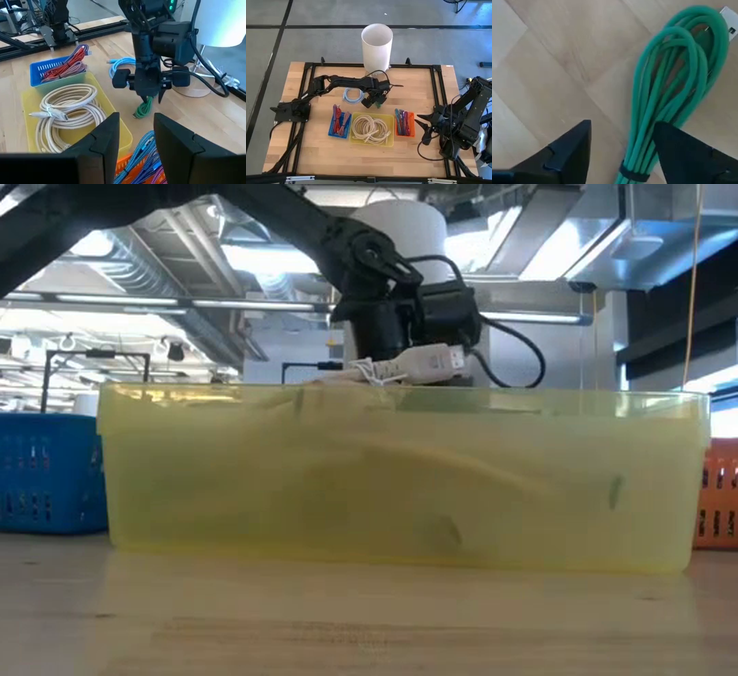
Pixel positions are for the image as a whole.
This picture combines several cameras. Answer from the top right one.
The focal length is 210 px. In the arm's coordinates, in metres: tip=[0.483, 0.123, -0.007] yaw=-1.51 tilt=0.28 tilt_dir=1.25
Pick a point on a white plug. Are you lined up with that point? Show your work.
White plug: pixel (733, 23)
Spot straight below the gripper: (623, 129)
Gap right in the picture ≈ 0.042 m
Gap up in the picture ≈ 0.052 m
Picture right, in the arm's axes = (cos(yaw), sin(yaw)) = (cos(-1.51), sin(-1.51)) = (0.061, -0.998)
Picture up, in the arm's axes = (-sin(yaw), cos(yaw)) = (0.998, 0.061)
Move = gap right × picture right + gap up × picture up = 0.042 × (0.061, -0.998) + 0.052 × (0.998, 0.061) = (0.054, -0.039) m
Goal = tip + move = (0.483, 0.123) + (0.054, -0.039) = (0.537, 0.084) m
Length of the move = √(0.054² + (-0.039)²) = 0.067 m
Lined up (within 0.02 m)? 0.067 ≥ 0.02, so no
